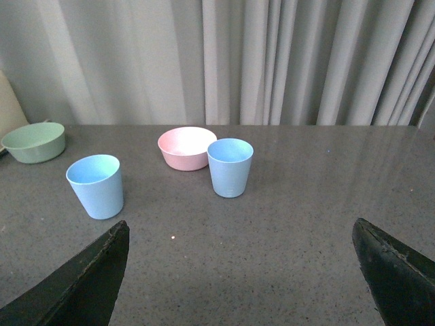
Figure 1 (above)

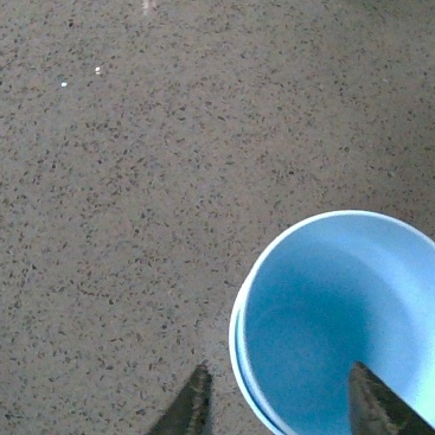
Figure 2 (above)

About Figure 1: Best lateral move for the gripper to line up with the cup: left.
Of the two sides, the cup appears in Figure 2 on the right.
